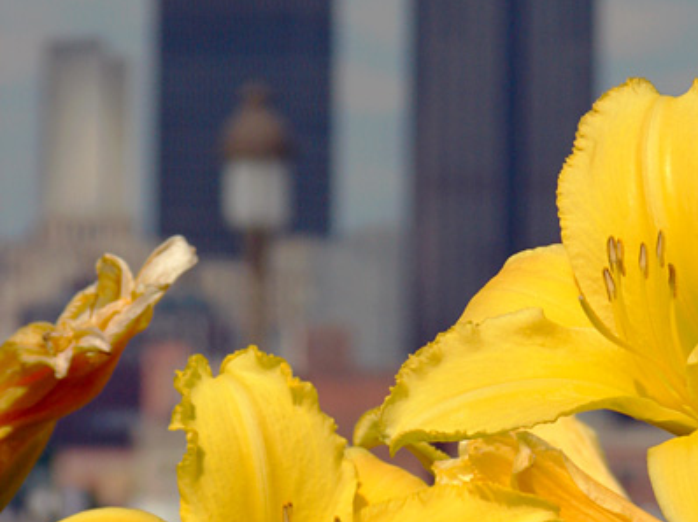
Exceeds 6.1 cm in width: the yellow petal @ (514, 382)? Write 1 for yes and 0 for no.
0

